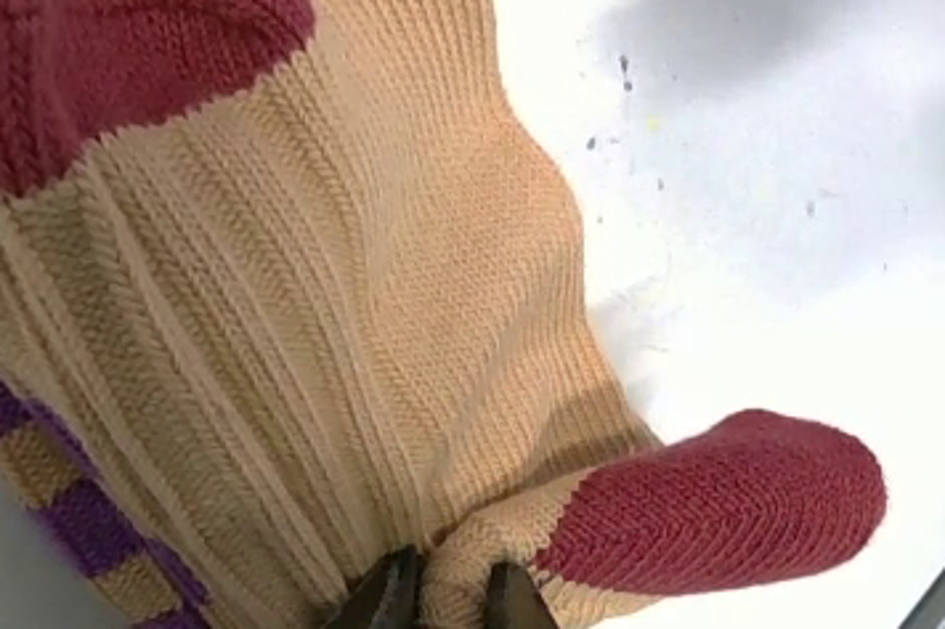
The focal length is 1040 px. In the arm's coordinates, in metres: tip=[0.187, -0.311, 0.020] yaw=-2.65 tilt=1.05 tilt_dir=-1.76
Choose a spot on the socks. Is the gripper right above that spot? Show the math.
Socks: pixel (264, 216)
Going straight down, the gripper lands at: (378, 565)
Error right in the picture ≈ -0.031 m
Error up in the picture ≈ 0.050 m
Picture right, in the arm's axes = (cos(yaw), sin(yaw)) = (cos(-2.65), sin(-2.65)) = (-0.882, -0.472)
Picture up, in the arm's axes = (-sin(yaw), cos(yaw)) = (0.472, -0.882)
Move = error right × picture right + error up × picture up = -0.031 × (-0.882, -0.472) + 0.050 × (0.472, -0.882) = (0.051, -0.029) m
New position = tip + move = (0.187, -0.311) + (0.051, -0.029) = (0.238, -0.340) m
Length of the move = √(0.051² + (-0.029)²) = 0.059 m
Lined up (within 0.02 m)? 0.059 ≥ 0.02, so no
